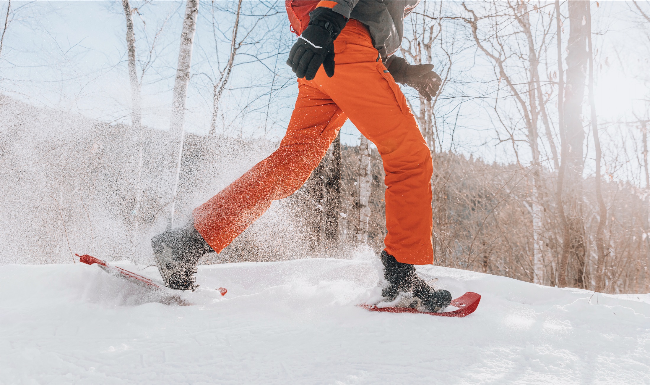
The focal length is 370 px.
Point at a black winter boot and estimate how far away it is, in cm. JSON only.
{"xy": [411, 285], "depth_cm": 146.5}
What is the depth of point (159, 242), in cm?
147.5
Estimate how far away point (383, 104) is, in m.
1.493
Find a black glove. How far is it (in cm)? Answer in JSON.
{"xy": [316, 44], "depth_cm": 138.0}
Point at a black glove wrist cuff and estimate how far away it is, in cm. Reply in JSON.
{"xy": [328, 21], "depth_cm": 139.4}
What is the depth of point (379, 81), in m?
1.497
